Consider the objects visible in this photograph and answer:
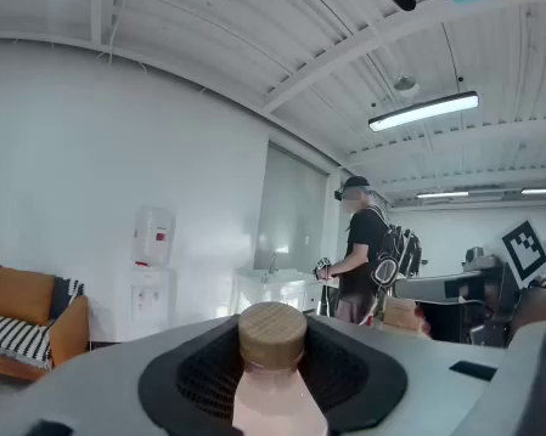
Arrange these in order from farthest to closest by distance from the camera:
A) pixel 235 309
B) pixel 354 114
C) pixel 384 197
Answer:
pixel 384 197 > pixel 354 114 > pixel 235 309

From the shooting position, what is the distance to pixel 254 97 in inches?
76.27

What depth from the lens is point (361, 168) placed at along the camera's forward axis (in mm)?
3515

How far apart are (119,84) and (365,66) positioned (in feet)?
7.708

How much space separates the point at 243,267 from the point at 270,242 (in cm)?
55.2

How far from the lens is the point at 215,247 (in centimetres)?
179.2

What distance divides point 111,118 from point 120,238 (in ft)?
3.544

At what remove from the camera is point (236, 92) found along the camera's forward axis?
5.897 feet

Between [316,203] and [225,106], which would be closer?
[225,106]

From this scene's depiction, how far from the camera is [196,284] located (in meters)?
1.631

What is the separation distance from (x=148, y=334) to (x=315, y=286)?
5.605 ft

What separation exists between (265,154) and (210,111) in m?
0.834

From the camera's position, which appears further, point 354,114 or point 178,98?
point 354,114

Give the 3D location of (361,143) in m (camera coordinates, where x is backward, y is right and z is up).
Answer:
(-2.745, 1.453, 1.222)

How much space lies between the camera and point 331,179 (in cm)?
335.1

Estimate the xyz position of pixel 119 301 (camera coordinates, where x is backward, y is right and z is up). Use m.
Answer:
(-1.183, -1.290, -0.701)

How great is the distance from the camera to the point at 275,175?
98.37 inches

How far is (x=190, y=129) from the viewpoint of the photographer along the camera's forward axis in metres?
1.673

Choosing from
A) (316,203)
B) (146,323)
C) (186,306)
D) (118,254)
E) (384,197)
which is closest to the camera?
(146,323)

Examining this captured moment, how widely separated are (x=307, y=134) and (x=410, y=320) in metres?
3.305

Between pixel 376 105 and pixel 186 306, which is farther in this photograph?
pixel 376 105

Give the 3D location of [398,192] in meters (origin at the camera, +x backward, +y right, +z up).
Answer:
(-4.328, 3.315, 0.695)

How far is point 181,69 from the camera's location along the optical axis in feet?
4.651
